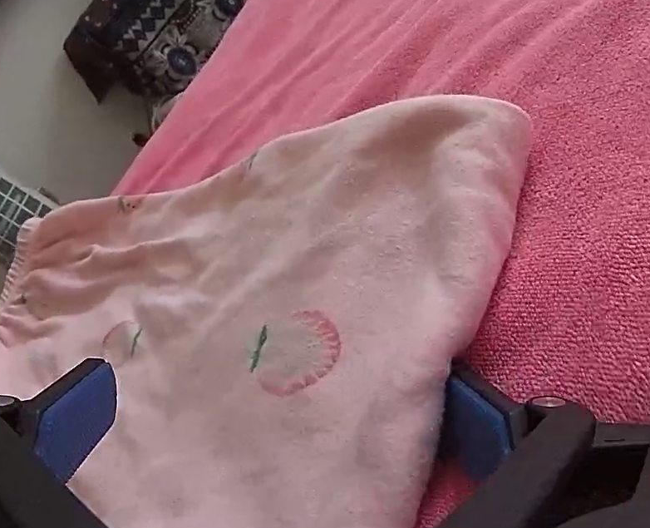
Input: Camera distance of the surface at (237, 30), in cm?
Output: 51.1
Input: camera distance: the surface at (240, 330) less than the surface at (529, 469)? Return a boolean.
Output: False
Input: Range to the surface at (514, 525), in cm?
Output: 6.6
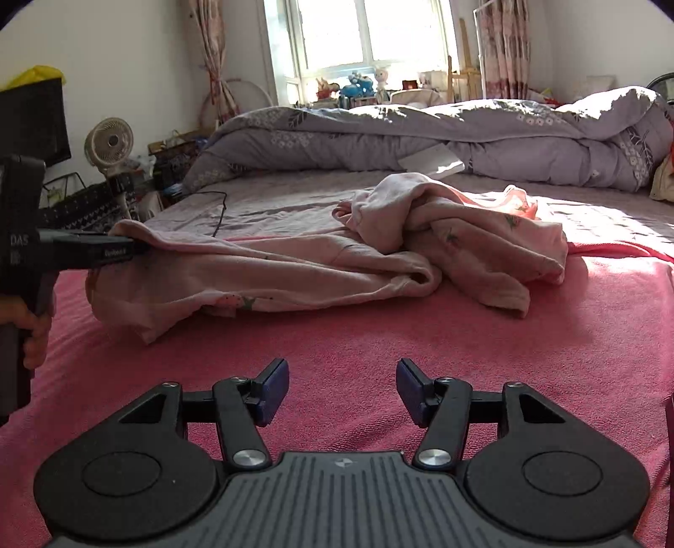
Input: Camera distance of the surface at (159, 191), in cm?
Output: 164.6
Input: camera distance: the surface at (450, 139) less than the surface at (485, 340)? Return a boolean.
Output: False
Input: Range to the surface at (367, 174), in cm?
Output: 82.5
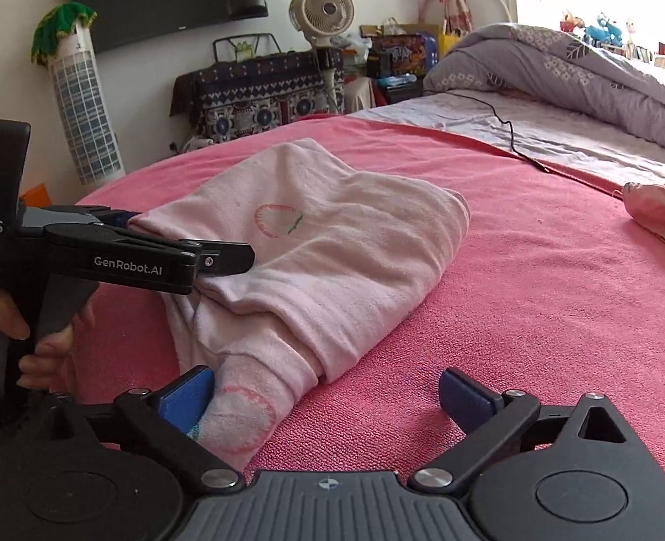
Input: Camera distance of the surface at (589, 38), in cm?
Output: 182.5
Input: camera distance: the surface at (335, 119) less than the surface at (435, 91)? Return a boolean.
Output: True
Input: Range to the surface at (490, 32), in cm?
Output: 85.4
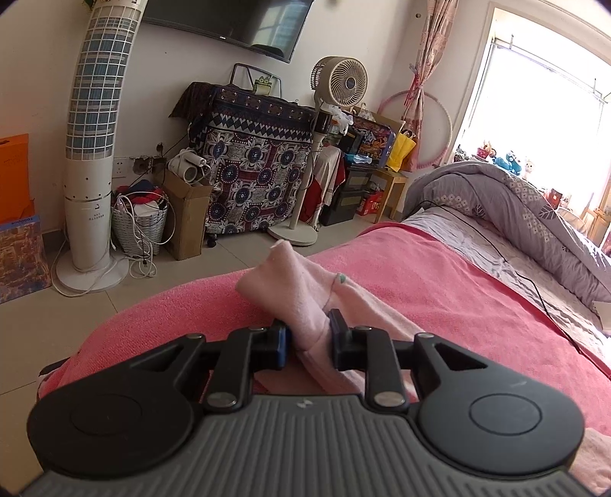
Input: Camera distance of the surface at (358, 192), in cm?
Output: 202.2
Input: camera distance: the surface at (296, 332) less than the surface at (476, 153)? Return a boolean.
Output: True
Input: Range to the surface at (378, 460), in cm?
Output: 4.1
